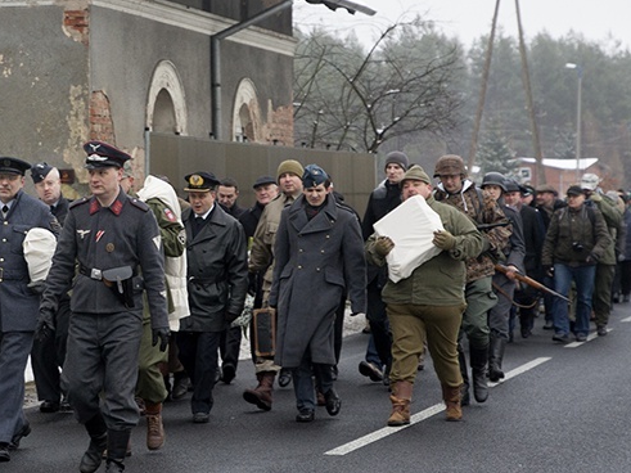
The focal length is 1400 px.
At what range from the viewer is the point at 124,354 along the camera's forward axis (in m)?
7.85

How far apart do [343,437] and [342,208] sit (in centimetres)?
195

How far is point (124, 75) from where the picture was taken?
17.7m

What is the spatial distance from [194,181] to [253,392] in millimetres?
1650

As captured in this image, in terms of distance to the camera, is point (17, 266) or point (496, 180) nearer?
point (17, 266)

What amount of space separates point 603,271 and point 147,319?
1026cm

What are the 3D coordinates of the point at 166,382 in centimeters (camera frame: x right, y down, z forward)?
(-120, 117, 1124)

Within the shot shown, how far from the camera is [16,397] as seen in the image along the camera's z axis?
8768mm

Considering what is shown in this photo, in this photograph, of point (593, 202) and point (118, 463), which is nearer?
point (118, 463)

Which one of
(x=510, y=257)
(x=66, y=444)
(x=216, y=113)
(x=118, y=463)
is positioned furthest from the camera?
(x=216, y=113)

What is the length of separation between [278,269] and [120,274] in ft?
9.15

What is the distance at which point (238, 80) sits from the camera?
21858mm

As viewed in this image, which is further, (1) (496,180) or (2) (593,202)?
(2) (593,202)

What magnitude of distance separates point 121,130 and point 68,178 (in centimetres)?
120

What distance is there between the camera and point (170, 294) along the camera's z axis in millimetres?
8760

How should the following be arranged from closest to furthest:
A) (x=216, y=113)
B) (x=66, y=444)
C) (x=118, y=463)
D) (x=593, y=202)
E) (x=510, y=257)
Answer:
(x=118, y=463) < (x=66, y=444) < (x=510, y=257) < (x=593, y=202) < (x=216, y=113)

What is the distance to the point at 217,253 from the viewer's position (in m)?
10.5

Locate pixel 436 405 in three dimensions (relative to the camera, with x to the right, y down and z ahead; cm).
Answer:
(94, 131, 1087)

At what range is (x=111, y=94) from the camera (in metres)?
17.3

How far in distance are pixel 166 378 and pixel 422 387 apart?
2.29 metres

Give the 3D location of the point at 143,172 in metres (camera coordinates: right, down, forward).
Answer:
(-2.19, -0.81, 17.78)

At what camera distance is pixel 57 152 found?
664 inches

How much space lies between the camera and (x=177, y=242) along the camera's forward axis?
8823mm
